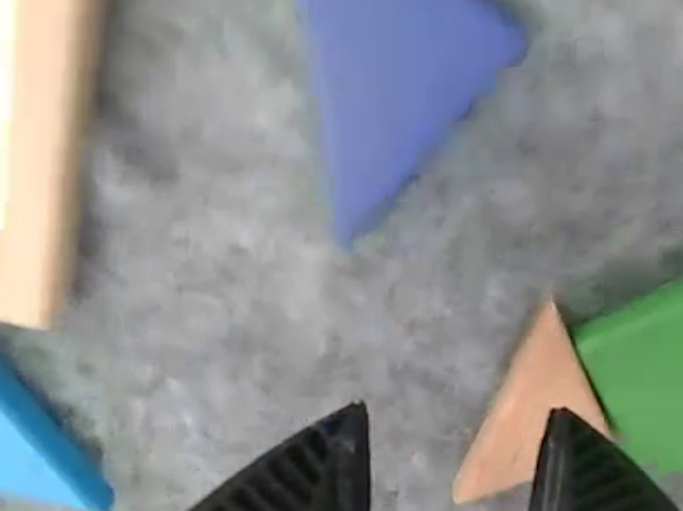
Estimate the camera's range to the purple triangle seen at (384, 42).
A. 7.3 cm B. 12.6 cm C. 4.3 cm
B
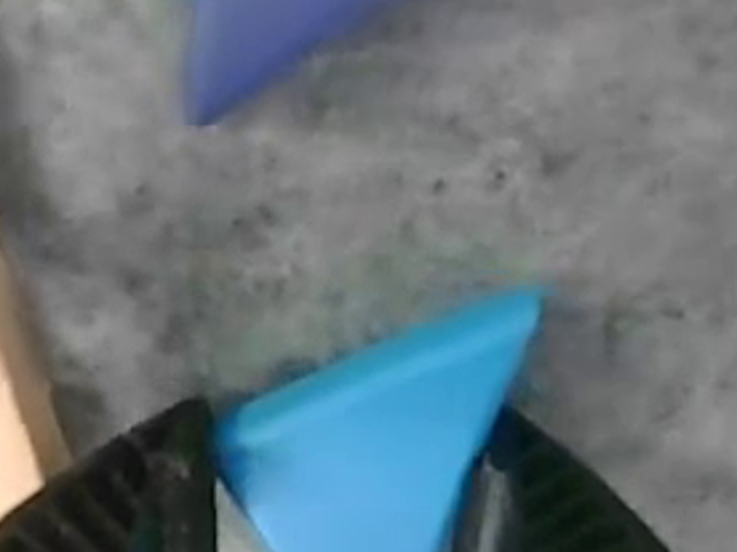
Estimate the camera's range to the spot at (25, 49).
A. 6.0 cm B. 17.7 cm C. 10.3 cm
C
